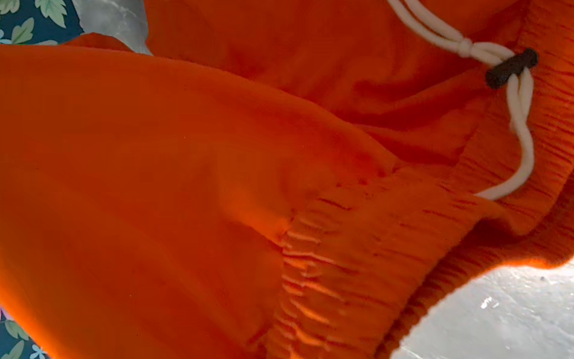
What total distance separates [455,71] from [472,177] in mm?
54

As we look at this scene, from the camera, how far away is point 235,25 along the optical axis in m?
0.316

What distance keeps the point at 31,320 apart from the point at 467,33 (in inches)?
8.57

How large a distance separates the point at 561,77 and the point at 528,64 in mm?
14

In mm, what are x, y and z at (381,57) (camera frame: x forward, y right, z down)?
(230, 55, -65)

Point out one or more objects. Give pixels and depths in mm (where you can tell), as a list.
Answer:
- elastic waistband [341, 295]
- whitish drawstring [523, 132]: 167 mm

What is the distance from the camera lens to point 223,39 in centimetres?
32.8

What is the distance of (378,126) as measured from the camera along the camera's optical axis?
22.8 centimetres

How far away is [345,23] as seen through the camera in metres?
0.248

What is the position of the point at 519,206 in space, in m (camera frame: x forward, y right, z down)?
(0.166, 0.100, 0.011)

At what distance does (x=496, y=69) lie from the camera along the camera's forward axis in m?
0.172

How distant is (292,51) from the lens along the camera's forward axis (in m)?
0.280

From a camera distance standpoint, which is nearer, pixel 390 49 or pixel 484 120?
pixel 484 120

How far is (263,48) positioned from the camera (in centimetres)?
30.0

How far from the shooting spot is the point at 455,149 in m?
0.197

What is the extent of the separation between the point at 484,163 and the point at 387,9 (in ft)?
0.320
